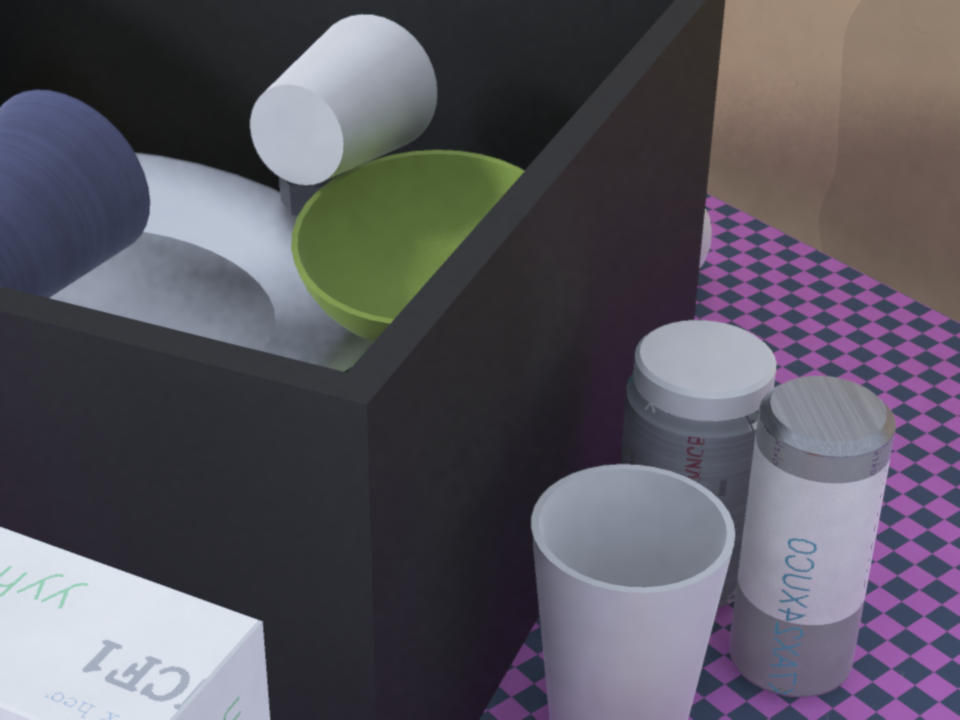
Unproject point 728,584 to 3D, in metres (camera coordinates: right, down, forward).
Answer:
(0.110, 0.100, 0.745)

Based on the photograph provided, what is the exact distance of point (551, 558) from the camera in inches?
24.20

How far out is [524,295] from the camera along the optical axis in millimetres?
626

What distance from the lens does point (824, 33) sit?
1022mm

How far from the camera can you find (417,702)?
2.020 feet

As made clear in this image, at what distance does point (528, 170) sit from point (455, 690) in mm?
204

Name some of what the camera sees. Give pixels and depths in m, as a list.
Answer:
- can (809, 533): 0.659 m

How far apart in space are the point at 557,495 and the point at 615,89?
0.174 meters

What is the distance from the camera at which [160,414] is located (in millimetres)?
542

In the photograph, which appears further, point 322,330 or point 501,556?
point 322,330

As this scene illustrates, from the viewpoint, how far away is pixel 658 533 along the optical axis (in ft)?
2.200

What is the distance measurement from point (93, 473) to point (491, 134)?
15.34 inches

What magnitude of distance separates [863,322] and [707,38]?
236 millimetres

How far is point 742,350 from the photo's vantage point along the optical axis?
2.348ft

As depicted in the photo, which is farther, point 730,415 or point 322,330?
point 322,330

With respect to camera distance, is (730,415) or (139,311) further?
(139,311)

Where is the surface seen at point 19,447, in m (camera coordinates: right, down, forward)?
(-0.158, 0.030, 0.578)

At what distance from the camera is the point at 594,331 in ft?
2.400
